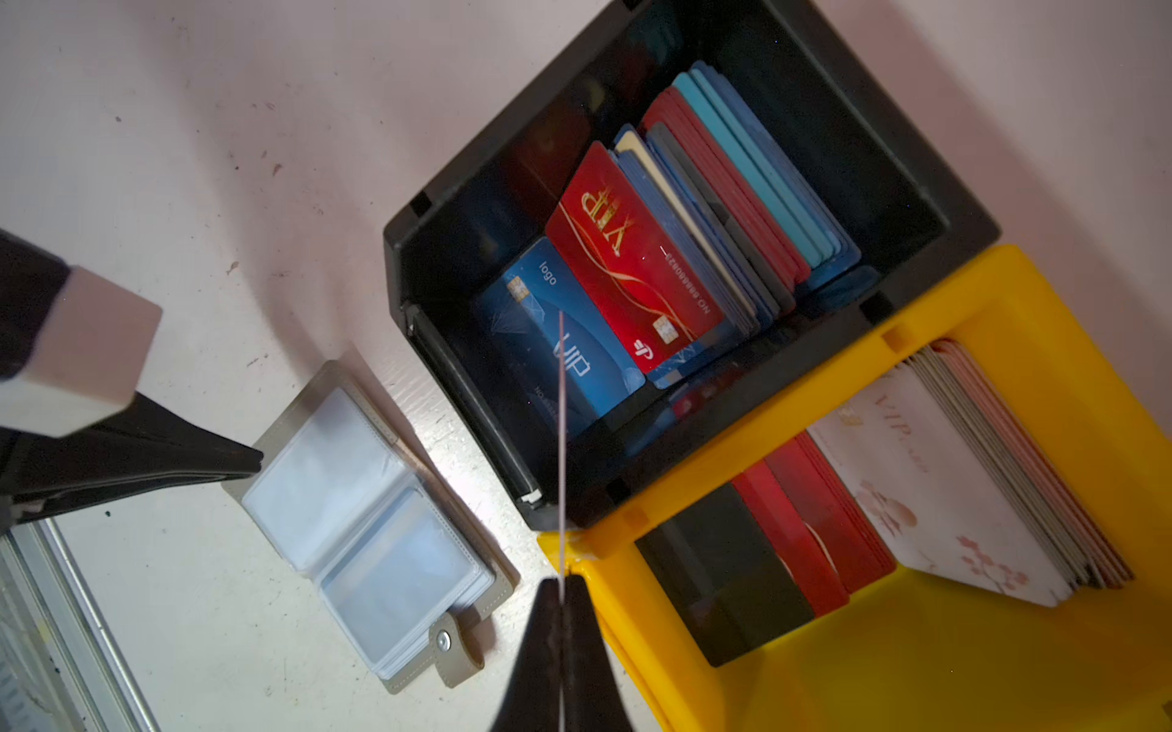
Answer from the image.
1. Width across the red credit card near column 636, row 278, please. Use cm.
approx. 4.5 cm
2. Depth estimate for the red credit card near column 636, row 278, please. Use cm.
approx. 17.9 cm
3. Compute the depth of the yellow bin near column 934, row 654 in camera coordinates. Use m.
approx. 0.149 m
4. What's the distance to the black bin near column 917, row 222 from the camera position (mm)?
approx. 119 mm
